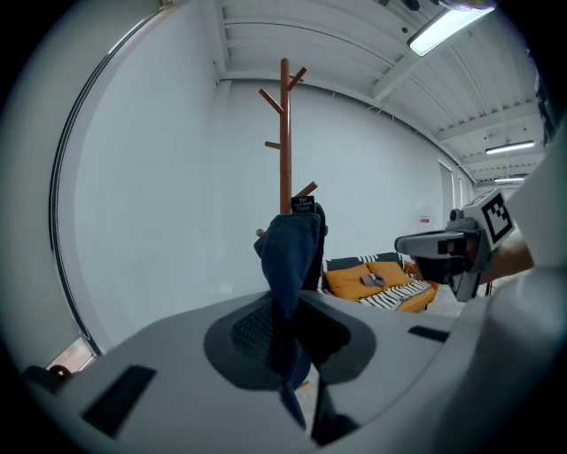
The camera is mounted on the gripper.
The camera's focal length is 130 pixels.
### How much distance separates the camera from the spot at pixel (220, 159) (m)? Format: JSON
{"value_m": 1.071}

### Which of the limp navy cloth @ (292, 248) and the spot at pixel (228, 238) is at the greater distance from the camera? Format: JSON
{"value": "spot at pixel (228, 238)"}

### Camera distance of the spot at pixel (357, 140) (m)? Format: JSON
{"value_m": 1.297}

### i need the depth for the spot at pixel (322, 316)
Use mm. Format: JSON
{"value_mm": 72}

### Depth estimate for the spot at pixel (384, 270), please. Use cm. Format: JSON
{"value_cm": 121.6}

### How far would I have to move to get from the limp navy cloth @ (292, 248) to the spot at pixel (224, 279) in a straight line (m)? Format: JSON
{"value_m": 1.315}

